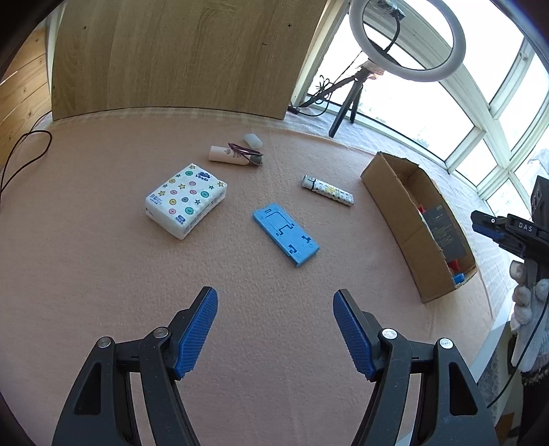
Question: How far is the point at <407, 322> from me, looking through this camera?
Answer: 225 millimetres.

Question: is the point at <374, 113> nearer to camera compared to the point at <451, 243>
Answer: No.

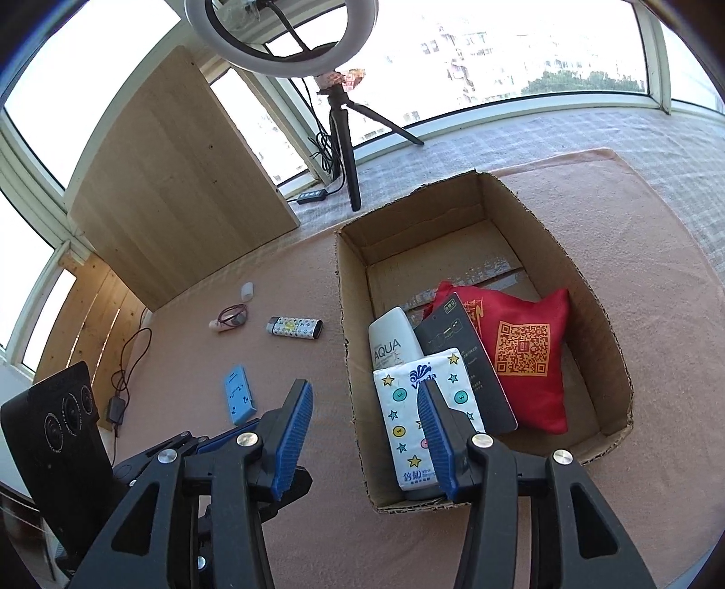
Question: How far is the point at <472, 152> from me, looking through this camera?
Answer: 371 millimetres.

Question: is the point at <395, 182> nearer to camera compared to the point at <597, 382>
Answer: No.

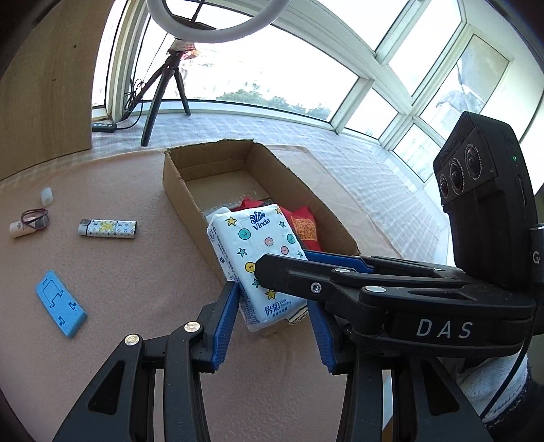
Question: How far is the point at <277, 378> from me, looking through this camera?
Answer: 186 millimetres.

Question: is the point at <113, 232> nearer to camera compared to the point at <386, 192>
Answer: Yes.

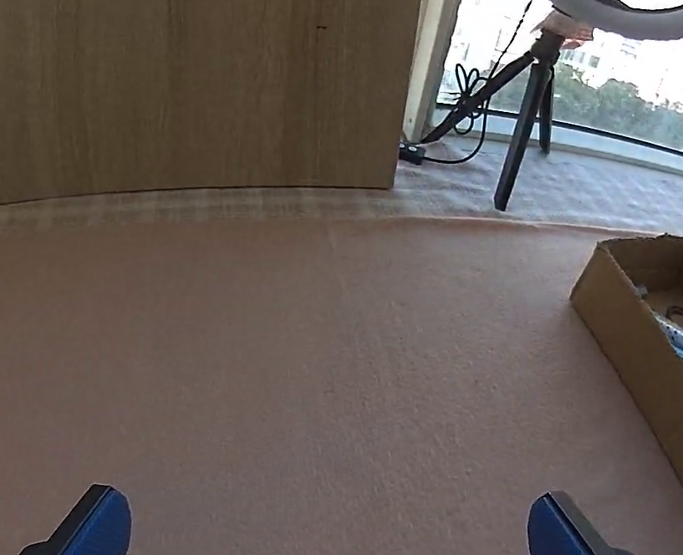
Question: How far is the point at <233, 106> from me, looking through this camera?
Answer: 429 millimetres.

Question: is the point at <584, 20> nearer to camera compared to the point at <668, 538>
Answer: No.

